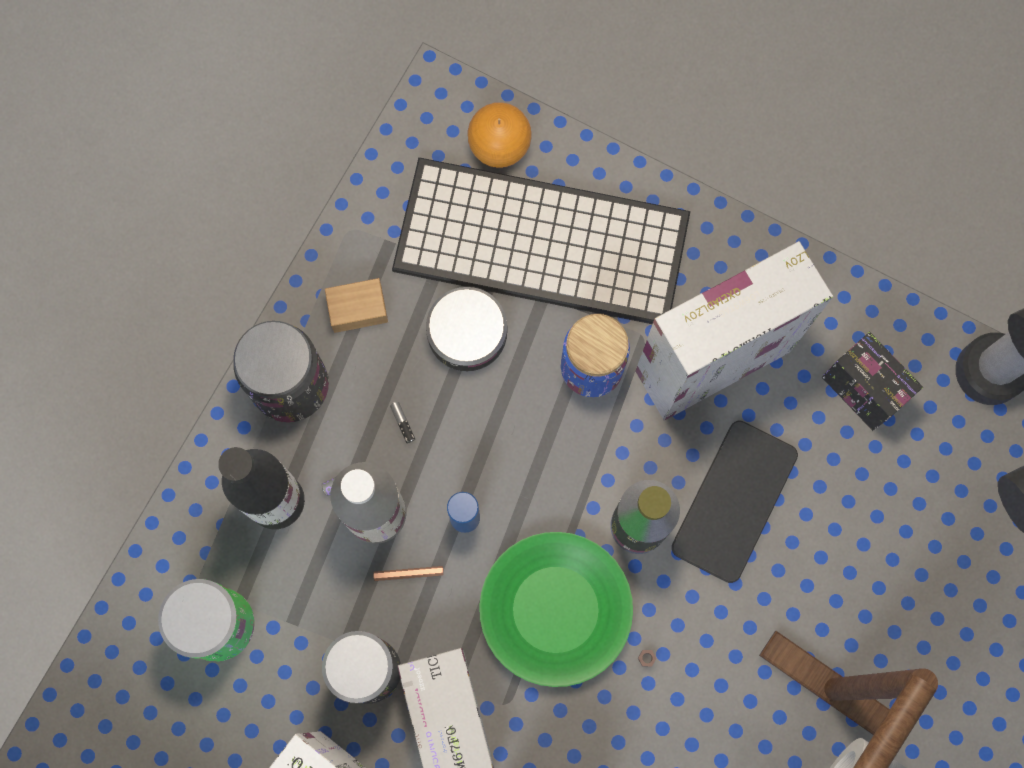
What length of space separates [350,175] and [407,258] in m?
0.121

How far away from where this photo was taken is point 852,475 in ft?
5.001

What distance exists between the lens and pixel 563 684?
1.456 m

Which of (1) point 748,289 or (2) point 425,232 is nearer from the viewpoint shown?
(1) point 748,289

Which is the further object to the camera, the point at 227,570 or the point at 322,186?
the point at 322,186

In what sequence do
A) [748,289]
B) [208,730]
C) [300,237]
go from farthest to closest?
1. [300,237]
2. [208,730]
3. [748,289]

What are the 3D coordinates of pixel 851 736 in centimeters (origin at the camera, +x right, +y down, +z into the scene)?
(34.1, 35.4, 146.6)

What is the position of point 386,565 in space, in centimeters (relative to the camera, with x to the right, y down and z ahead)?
(-12.9, 18.7, 150.3)

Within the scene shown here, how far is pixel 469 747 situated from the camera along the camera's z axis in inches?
54.72

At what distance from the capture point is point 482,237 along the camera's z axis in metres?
1.563

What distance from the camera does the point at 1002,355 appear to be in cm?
144.6

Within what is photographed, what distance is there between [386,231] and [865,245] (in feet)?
4.083

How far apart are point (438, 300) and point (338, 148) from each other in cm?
114.8

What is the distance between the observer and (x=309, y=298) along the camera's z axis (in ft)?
5.136

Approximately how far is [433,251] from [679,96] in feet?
3.916

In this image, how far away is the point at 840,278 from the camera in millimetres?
1571

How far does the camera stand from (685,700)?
147.4 centimetres
